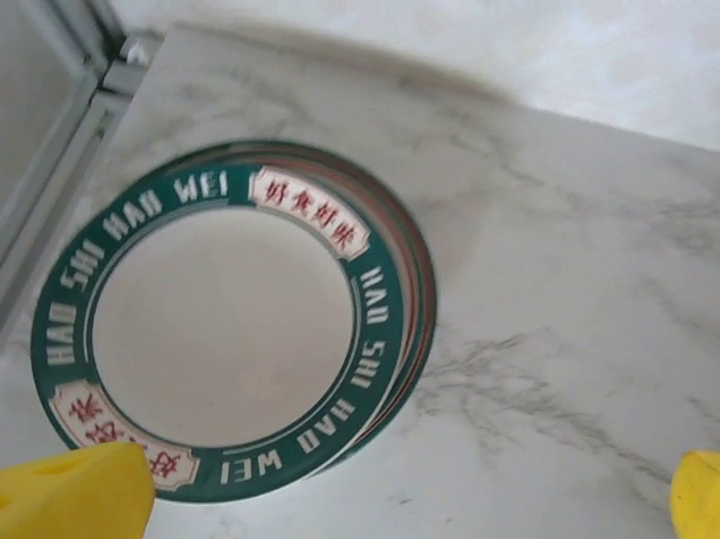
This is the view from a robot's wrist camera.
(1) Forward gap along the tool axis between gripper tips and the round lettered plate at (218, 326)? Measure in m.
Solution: 0.165 m in the pointing direction.
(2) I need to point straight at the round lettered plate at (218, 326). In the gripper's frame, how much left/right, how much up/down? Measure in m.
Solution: Move 0.104 m to the left and 0.068 m down.
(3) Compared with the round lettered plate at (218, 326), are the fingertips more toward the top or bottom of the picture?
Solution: The fingertips are closer to the bottom edge than the round lettered plate at (218, 326).
